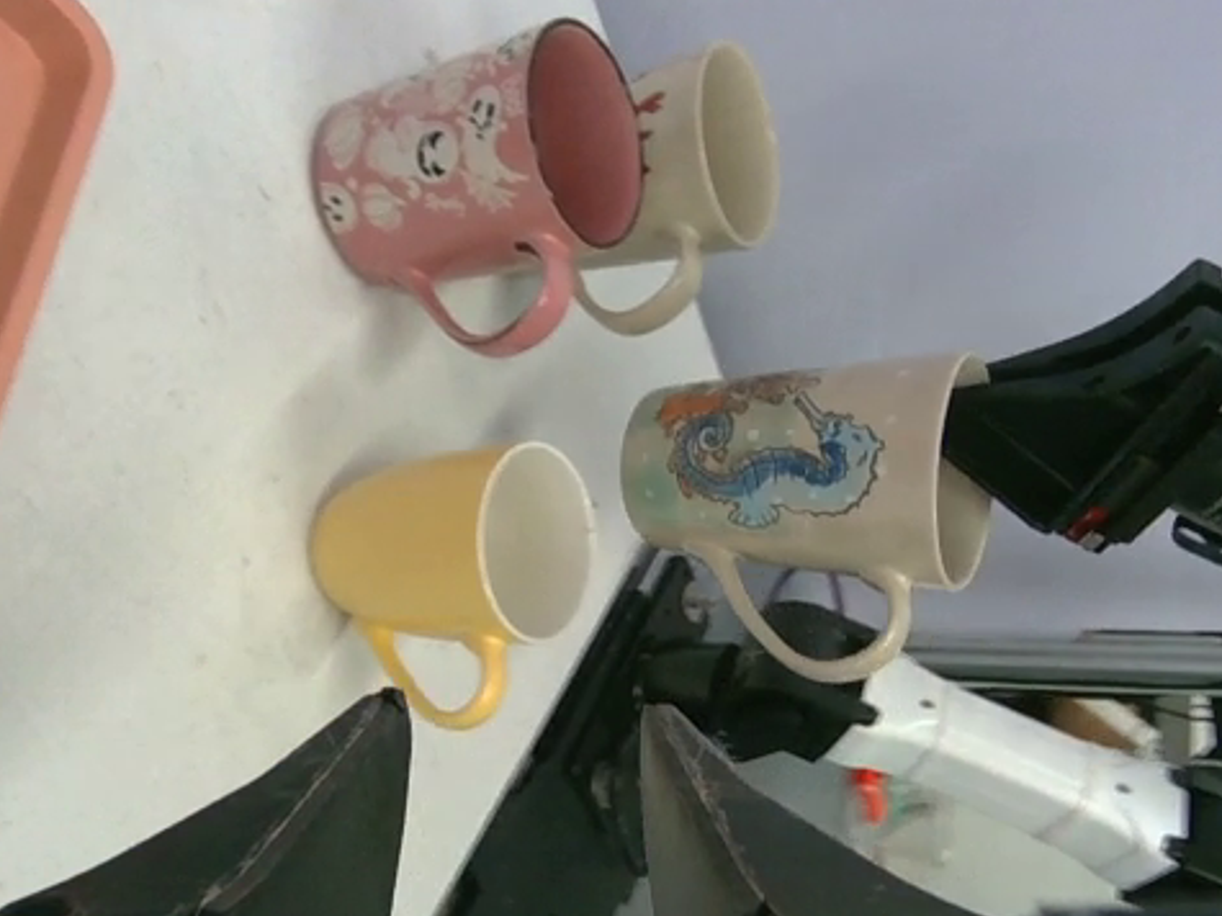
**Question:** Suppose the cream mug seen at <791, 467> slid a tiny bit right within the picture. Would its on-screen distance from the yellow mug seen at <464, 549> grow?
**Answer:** yes

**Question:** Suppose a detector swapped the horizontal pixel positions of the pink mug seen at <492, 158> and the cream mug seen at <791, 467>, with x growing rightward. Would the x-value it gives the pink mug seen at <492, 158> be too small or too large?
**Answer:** too large

